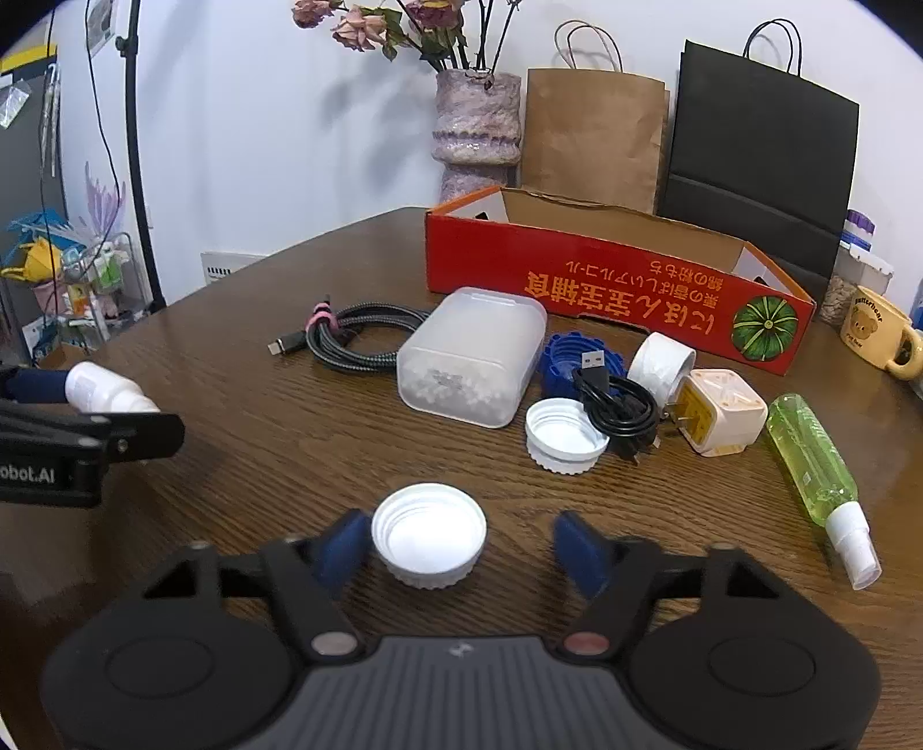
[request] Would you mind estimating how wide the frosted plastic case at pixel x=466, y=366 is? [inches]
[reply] 2.5 in.
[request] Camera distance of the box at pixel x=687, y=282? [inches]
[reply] 10.8 in.
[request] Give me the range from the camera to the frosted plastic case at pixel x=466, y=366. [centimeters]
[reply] 20.3 cm.
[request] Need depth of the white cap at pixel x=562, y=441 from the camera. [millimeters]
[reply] 190 mm.
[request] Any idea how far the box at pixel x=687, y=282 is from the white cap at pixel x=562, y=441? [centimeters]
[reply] 18.4 cm.
